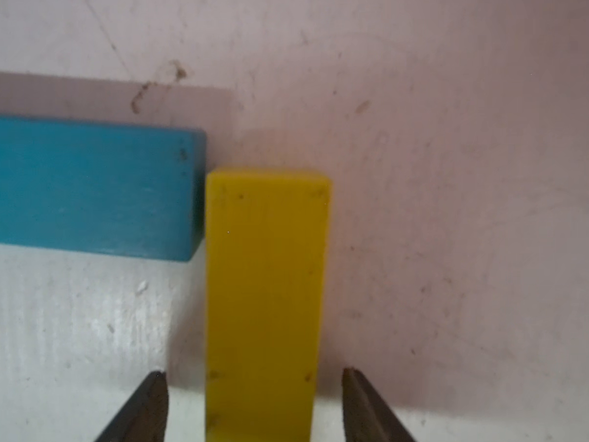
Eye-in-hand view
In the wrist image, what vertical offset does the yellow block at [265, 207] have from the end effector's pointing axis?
up by 5.3 centimetres
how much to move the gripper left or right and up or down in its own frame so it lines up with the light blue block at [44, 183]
left by 5.1 centimetres and up by 5.7 centimetres
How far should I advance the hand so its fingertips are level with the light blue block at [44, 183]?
0.7 centimetres
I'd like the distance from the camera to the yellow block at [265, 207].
7.5 centimetres
